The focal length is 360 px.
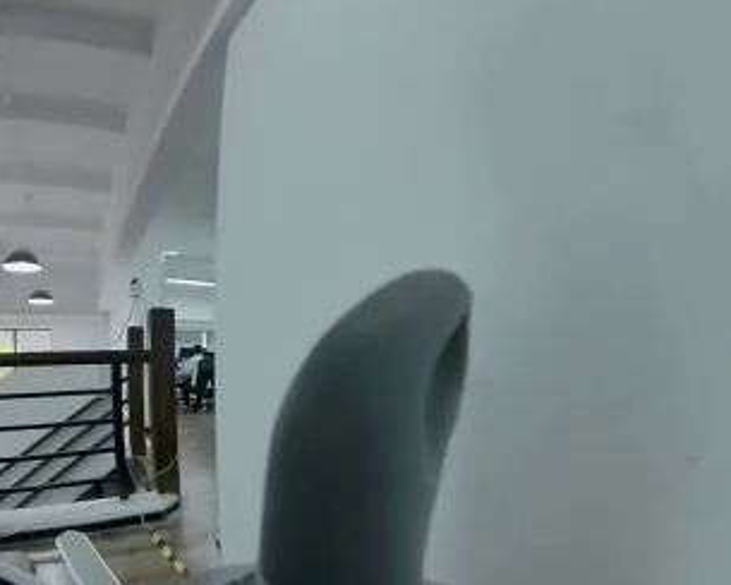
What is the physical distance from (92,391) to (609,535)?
7.271 feet

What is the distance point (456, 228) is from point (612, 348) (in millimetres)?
208

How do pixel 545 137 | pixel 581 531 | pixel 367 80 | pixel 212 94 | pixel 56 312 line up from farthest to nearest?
pixel 56 312
pixel 212 94
pixel 367 80
pixel 545 137
pixel 581 531

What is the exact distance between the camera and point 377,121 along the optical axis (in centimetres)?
53.9

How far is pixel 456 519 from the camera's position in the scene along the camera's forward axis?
1.183ft

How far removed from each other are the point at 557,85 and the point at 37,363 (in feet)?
6.91

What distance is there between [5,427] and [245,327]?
1.77m

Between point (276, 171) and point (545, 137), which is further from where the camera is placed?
point (276, 171)

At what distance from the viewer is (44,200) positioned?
3657 mm

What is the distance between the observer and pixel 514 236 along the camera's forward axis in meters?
0.37

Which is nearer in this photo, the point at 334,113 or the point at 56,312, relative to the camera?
the point at 334,113

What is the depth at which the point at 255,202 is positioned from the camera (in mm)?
814

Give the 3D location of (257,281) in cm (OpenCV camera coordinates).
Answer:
(-23.2, -2.8, 77.1)

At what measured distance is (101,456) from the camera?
1.67 meters

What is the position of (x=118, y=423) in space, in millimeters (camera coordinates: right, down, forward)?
(-1328, 660, 1579)

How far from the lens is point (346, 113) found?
595 mm

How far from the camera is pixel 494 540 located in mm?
323
